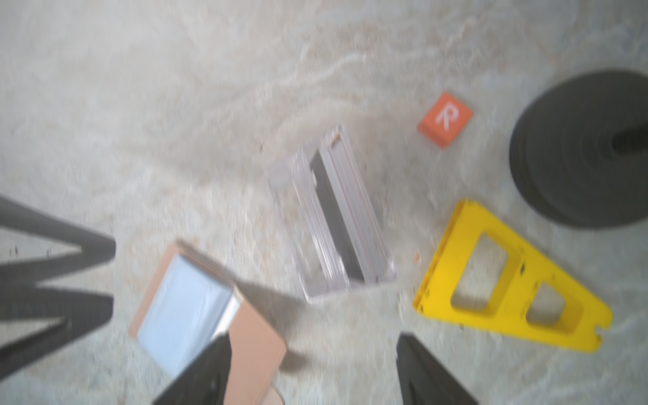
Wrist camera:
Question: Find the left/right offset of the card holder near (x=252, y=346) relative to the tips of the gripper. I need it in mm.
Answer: left: 52 mm

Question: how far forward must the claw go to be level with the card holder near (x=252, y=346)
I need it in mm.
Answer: 72 mm

